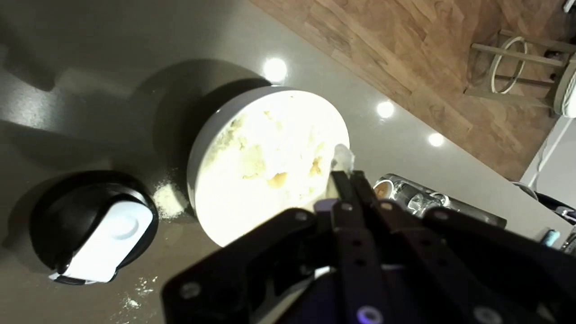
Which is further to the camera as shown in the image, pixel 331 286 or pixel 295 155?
pixel 295 155

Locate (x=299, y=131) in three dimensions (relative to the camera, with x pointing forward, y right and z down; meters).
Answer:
(0.309, 0.008, -0.029)

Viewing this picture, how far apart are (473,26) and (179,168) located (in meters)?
2.130

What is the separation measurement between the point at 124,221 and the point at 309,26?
126.3 cm

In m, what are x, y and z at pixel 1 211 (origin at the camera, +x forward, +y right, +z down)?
(0.251, -0.219, 0.037)

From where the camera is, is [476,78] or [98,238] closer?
[98,238]

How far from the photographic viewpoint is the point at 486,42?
205.1cm

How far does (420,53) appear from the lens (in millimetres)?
1761

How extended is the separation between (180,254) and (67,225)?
5.02 inches

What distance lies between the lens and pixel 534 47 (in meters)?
2.080

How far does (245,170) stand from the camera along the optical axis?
1.009ft

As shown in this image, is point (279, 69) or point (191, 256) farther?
point (191, 256)

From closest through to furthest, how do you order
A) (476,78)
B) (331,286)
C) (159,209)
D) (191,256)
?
(331,286) → (159,209) → (191,256) → (476,78)

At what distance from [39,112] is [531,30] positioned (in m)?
2.909

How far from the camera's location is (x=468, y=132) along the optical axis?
237.9cm

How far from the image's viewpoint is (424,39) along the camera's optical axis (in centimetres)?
173.5

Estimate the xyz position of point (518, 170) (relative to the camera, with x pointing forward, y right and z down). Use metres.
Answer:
(3.200, 2.211, 0.075)

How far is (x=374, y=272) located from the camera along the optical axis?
85mm

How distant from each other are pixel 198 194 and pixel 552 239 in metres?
1.574

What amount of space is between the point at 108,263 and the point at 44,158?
0.095 metres

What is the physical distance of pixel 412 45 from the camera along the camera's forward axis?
1705mm

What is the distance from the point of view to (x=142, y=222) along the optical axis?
0.266 meters

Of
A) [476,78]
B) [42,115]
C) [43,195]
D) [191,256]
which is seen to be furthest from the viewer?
[476,78]
